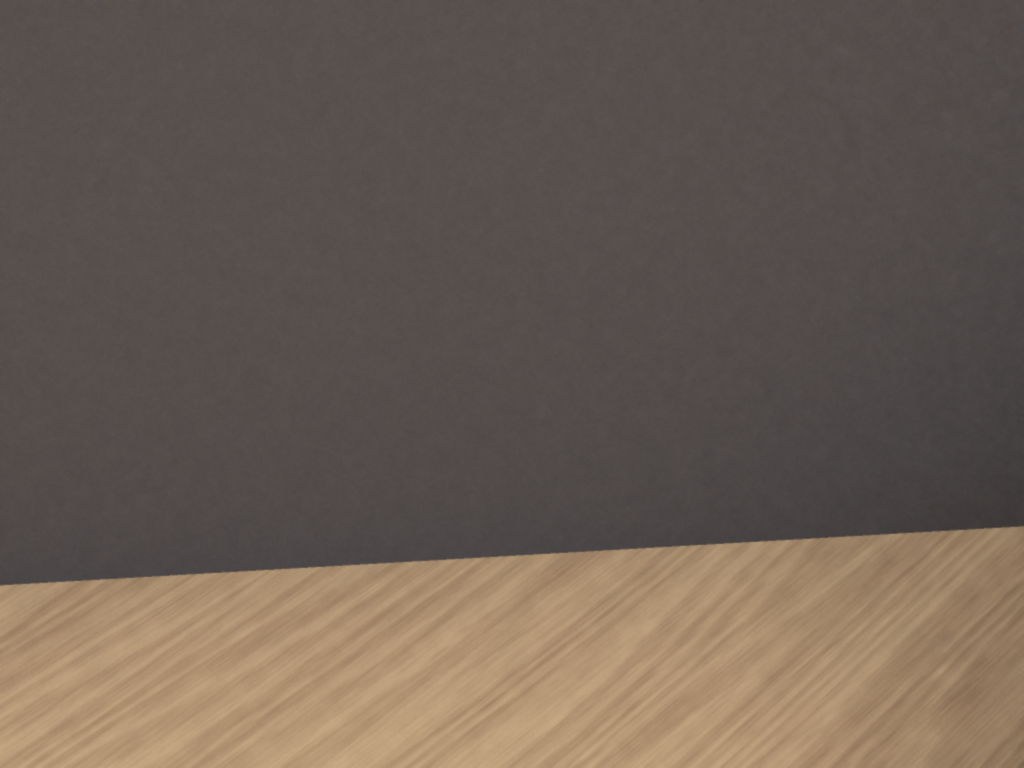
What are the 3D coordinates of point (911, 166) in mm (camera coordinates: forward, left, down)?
(378, -85, -46)

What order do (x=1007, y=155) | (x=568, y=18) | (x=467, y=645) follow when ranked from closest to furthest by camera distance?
(x=568, y=18)
(x=1007, y=155)
(x=467, y=645)

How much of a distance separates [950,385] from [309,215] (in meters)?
0.16

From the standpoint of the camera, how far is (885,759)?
42.6cm

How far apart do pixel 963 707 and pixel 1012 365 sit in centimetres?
8.5

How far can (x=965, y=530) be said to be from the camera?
1.559 feet

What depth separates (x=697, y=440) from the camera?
0.44m

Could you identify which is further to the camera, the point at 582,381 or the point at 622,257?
the point at 582,381

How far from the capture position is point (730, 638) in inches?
17.68

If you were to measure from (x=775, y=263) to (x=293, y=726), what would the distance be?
159 millimetres

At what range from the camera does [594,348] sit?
41.0cm

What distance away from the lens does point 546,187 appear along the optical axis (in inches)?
14.68

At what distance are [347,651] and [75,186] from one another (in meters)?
0.14

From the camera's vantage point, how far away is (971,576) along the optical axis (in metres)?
0.47

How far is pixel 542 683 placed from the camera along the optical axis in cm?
43.8

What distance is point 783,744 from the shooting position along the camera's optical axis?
428 millimetres

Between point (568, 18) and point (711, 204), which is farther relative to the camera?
point (711, 204)

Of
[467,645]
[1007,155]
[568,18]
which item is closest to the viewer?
[568,18]

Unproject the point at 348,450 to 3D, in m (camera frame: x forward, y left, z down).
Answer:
(0.428, 0.039, 0.016)

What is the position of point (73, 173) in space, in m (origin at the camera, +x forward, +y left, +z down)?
(0.358, 0.088, -0.042)

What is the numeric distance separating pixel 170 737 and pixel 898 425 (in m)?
0.19

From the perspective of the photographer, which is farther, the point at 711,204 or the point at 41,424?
the point at 41,424

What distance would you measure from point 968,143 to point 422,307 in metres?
0.12
